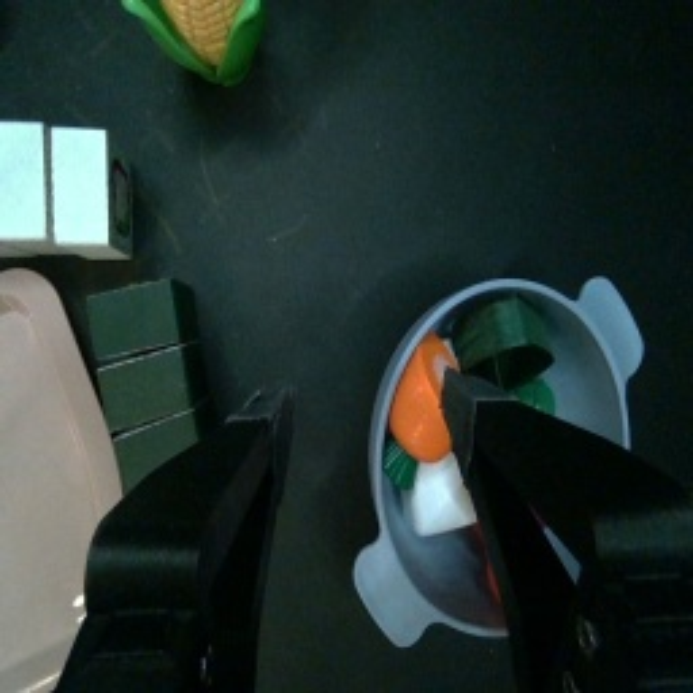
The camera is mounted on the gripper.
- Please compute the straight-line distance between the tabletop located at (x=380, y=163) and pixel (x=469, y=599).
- 17.9 centimeters
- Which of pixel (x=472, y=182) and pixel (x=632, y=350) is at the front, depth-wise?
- pixel (x=632, y=350)
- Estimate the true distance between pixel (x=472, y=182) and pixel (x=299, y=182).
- 10.0 centimeters
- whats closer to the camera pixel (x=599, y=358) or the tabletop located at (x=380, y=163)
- pixel (x=599, y=358)
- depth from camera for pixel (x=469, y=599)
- 20.9 centimeters
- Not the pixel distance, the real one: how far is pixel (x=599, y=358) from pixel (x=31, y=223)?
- 25.8 centimeters
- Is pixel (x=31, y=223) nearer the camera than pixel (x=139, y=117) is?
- yes
